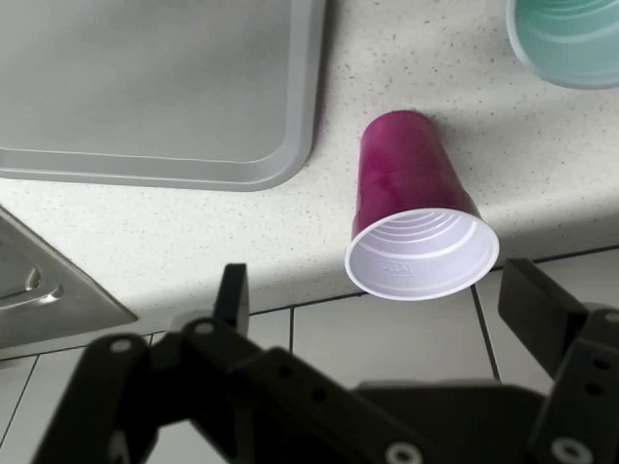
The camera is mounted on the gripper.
The spot at <309, 154> vs the magenta cup at <400, 165>, which is nearer the lens?
The magenta cup at <400, 165>
Of the two, the green cup at <598, 38> and the spot at <313, 152>, which one is farther back?
The spot at <313, 152>
Need the farther of the spot at <270, 326> and the spot at <91, 224> from the camera.
The spot at <270, 326>
